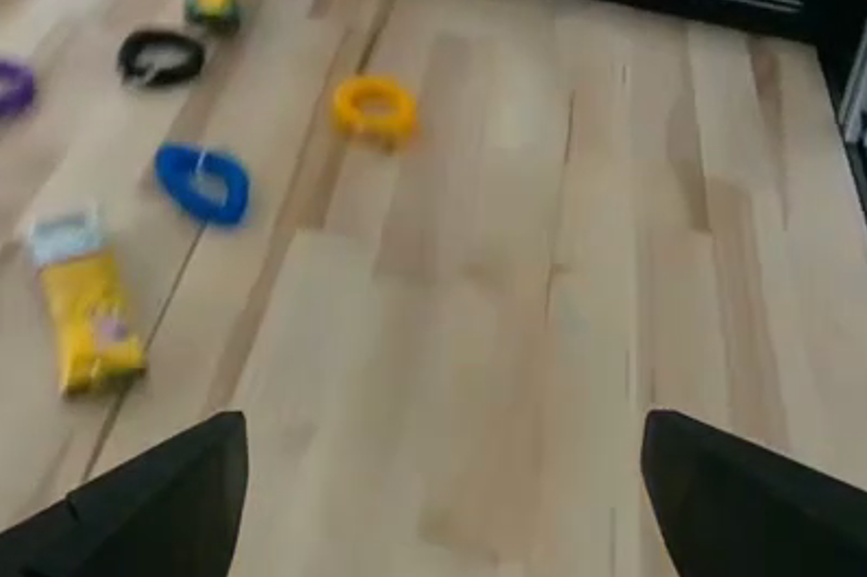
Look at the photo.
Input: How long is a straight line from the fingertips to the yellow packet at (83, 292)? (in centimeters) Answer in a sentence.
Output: Measured at the fingertips, my distance to the yellow packet at (83, 292) is 24 cm.
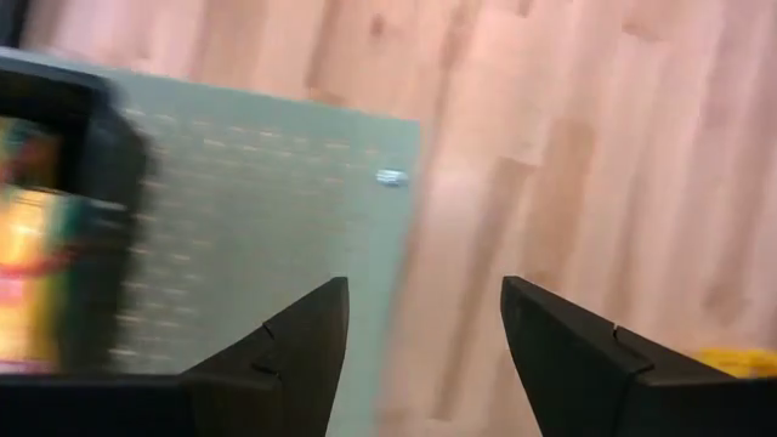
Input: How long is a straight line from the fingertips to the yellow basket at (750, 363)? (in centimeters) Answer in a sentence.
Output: Measured at the fingertips, my distance to the yellow basket at (750, 363) is 41 cm.
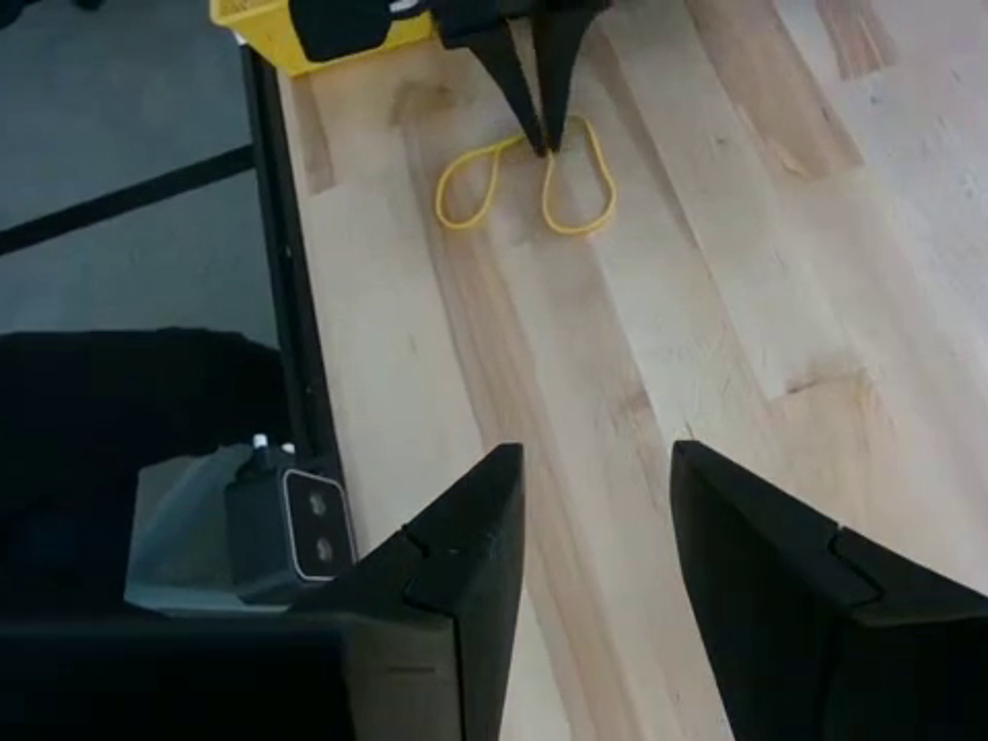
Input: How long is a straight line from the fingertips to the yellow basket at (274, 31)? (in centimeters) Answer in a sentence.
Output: Measured at the fingertips, my distance to the yellow basket at (274, 31) is 35 cm.
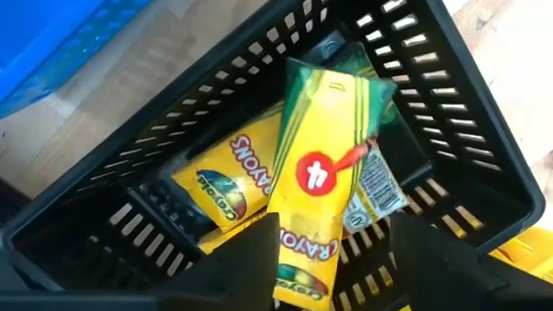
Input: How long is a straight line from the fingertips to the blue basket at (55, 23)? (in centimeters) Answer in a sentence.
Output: Measured at the fingertips, my distance to the blue basket at (55, 23) is 10 cm.
